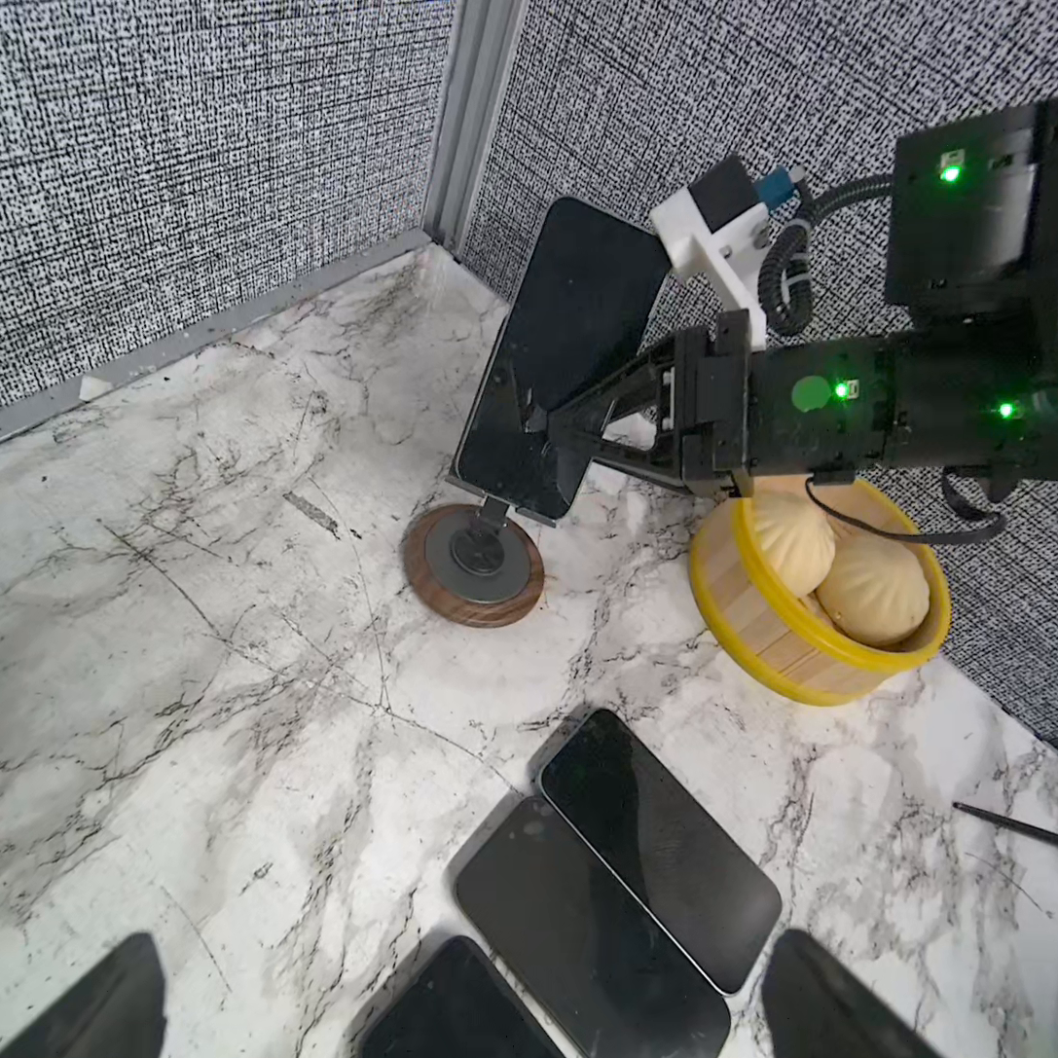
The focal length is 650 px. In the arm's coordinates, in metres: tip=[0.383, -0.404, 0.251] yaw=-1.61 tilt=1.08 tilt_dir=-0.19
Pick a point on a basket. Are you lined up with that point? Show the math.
Basket: at (800, 657)
Going straight down, the gripper lands at: (311, 1039)
Error right in the picture ≈ 0.287 m
Error up in the picture ≈ 0.194 m
Picture right, in the arm's axes = (cos(yaw), sin(yaw)) = (cos(-1.61), sin(-1.61)) = (-0.039, -0.999)
Picture up, in the arm's axes = (-sin(yaw), cos(yaw)) = (0.999, -0.039)
Move = error right × picture right + error up × picture up = 0.287 × (-0.039, -0.999) + 0.194 × (0.999, -0.039) = (0.183, -0.294) m
Target = tip + move = (0.383, -0.404) + (0.183, -0.294) = (0.566, -0.698) m
Length of the move = √(0.183² + (-0.294)²) = 0.346 m
Lined up (within 0.02 m)? 0.346 ≥ 0.02, so no
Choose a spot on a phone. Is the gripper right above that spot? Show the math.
Phone: at (632, 811)
Going straight down, the gripper lands at: (311, 1039)
Error right in the picture ≈ 0.167 m
Error up in the picture ≈ 0.102 m
Picture right, in the arm's axes = (cos(yaw), sin(yaw)) = (cos(-1.61), sin(-1.61)) = (-0.039, -0.999)
Picture up, in the arm's axes = (-sin(yaw), cos(yaw)) = (0.999, -0.039)
Move = error right × picture right + error up × picture up = 0.167 × (-0.039, -0.999) + 0.102 × (0.999, -0.039) = (0.095, -0.171) m
Target = tip + move = (0.383, -0.404) + (0.095, -0.171) = (0.478, -0.575) m
Length of the move = √(0.095² + (-0.171)²) = 0.196 m
Lined up (within 0.02 m)? 0.196 ≥ 0.02, so no
